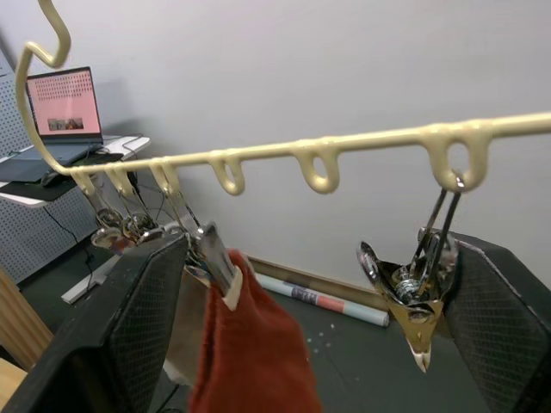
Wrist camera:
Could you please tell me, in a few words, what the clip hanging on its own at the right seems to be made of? Shiny metal.
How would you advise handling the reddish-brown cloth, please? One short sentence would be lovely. Please hold the cloth gently and open its clip before pulling it away, so that the fabric isn't tugged.
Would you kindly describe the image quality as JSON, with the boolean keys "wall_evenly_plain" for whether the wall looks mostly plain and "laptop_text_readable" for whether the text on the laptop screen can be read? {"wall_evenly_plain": true, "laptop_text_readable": false}
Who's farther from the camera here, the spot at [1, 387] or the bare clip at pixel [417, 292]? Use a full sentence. Of the spot at [1, 387] and the bare clip at pixel [417, 292], the more distant from the viewpoint is the spot at [1, 387].
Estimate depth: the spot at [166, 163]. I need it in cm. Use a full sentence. Along the camera's viewing axis, the spot at [166, 163] is 10.6 cm out.
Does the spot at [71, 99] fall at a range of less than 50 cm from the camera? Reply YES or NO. NO
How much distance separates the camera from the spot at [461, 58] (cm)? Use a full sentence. The range from the camera to the spot at [461, 58] is 65.4 cm.
